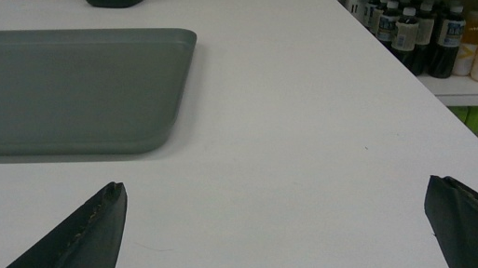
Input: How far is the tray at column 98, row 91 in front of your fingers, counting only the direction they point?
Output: roughly 25.6cm
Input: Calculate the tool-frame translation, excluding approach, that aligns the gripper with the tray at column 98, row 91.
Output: left: 15.7cm, down: 10.6cm
